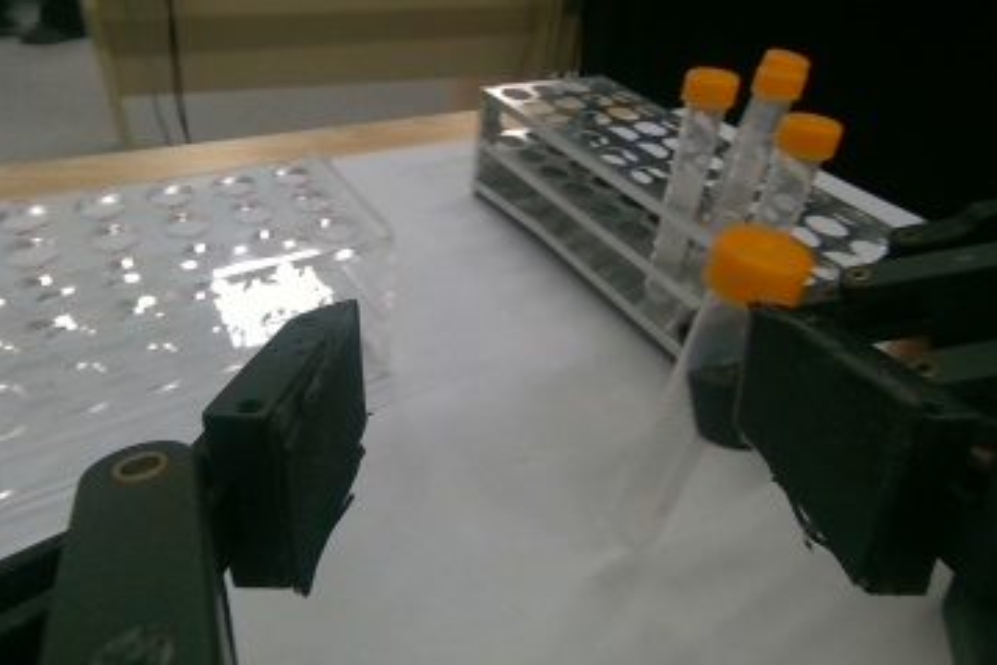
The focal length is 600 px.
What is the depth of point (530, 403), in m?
0.269
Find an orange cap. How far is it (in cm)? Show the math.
Pixel: (757, 270)
Edges: (712, 252), (804, 282)
Size in pixels = √((804 − 712)² + (282 − 252)²) = 97 px
True size ≈ 2.0 cm
Depth = focal length × true size / size in pixels = 600 × 2.0 / 97 = 12.4 cm
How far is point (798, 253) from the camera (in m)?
0.130
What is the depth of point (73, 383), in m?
0.196
